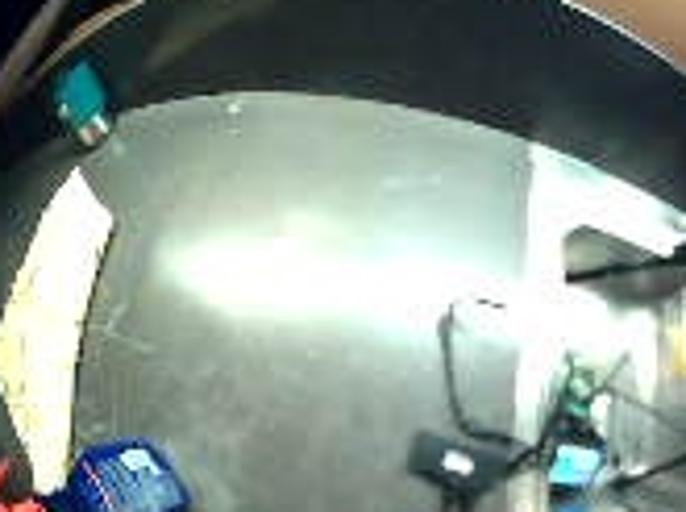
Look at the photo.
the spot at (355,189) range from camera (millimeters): 402
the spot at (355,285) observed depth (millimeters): 341
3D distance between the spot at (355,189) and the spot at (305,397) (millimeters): 251
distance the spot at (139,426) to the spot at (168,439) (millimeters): 46
